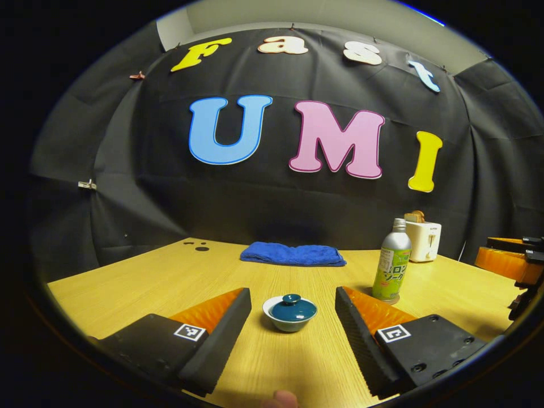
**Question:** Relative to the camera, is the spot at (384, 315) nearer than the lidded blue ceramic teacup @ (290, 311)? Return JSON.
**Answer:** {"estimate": true}

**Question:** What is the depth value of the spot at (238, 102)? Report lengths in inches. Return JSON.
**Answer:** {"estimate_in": 25.4}

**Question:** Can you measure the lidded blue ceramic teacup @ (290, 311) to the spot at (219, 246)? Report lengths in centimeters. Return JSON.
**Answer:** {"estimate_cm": 56.6}

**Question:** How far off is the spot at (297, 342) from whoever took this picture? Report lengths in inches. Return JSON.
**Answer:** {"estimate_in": 7.3}

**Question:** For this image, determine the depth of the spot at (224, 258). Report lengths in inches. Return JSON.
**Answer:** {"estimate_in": 23.4}

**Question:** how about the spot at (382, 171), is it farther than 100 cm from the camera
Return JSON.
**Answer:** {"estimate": false}

